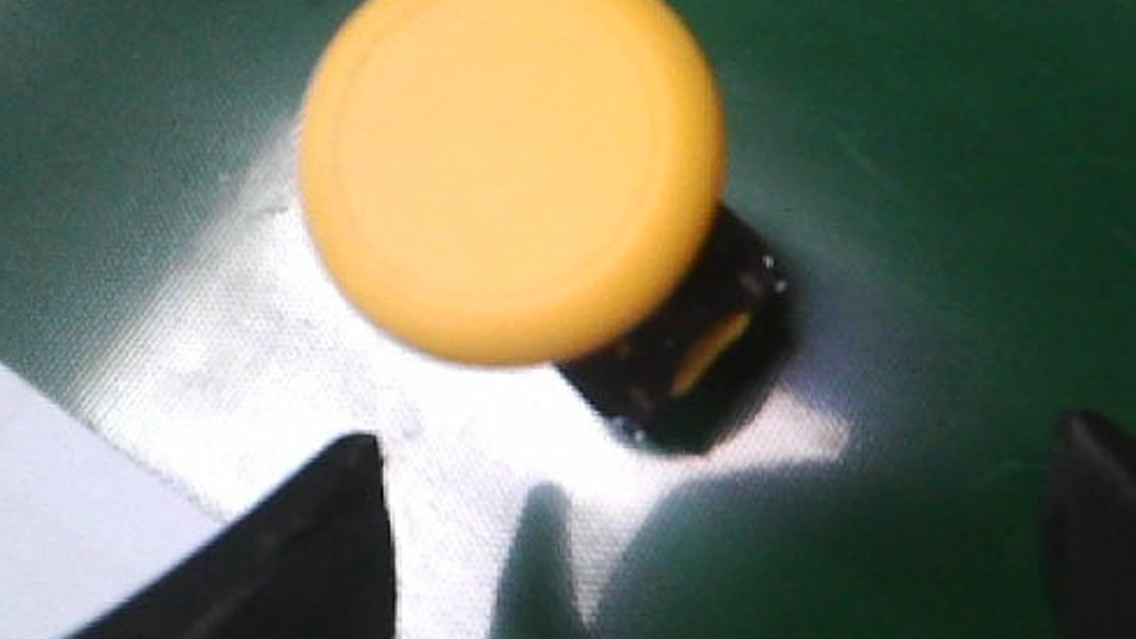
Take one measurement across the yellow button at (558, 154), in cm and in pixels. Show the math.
Physical size ≈ 3.8 cm
Opposite edges: (300, 154), (723, 154)
Size in pixels = 723 - 300 = 423 px
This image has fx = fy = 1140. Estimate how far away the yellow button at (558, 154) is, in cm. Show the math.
Depth = focal length * physical size / size in pixels = 1140 * 3.8 / 423 = 10.2 cm
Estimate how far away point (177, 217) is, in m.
0.180
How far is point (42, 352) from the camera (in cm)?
17.5
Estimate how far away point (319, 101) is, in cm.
10.4
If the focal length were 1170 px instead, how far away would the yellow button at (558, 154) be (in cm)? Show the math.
Depth = focal length * physical size / size in pixels = 1170 * 3.8 / 423 = 10.5 cm
